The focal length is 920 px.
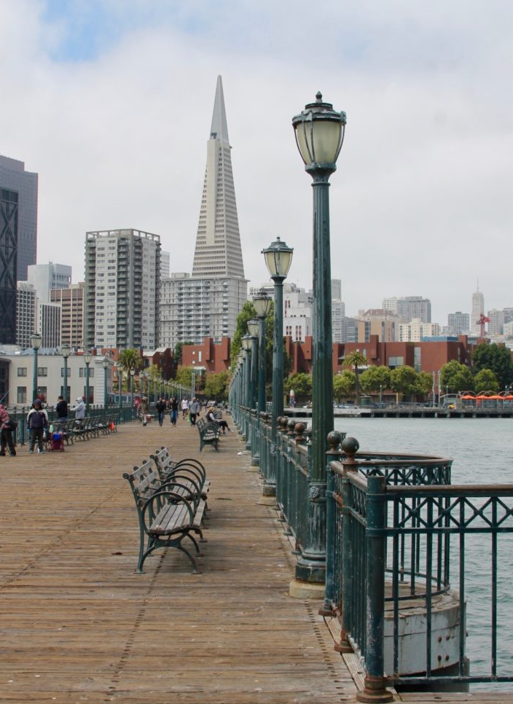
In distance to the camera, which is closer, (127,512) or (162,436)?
(127,512)

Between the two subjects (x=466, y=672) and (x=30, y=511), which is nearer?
(x=466, y=672)

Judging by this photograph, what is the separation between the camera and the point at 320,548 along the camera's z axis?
8042 millimetres

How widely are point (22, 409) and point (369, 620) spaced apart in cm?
3243

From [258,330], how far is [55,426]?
7.51m

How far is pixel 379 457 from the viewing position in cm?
831

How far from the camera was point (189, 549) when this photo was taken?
1073 centimetres

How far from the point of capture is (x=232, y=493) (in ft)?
55.8

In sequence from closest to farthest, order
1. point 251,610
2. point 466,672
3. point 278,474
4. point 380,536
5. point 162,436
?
point 380,536 < point 466,672 < point 251,610 < point 278,474 < point 162,436

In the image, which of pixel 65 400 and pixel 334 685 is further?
pixel 65 400

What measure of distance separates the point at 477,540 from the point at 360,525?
67.3ft

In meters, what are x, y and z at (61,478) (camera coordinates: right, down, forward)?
(-4.23, 2.75, 19.95)

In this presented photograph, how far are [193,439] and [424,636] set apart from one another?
32.4 meters

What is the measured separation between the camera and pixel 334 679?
223 inches

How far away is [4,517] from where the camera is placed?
13399mm

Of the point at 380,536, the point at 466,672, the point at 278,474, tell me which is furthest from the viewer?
the point at 278,474

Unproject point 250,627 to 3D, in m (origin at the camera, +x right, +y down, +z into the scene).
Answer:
(-0.05, 2.10, 7.01)

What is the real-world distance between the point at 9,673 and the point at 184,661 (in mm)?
1127

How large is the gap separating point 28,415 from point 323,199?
23.5 metres

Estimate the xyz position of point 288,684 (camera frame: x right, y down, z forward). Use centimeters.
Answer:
(20, 201, 557)

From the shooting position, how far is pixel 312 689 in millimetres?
5460

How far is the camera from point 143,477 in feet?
34.0

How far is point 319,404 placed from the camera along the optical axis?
824 cm
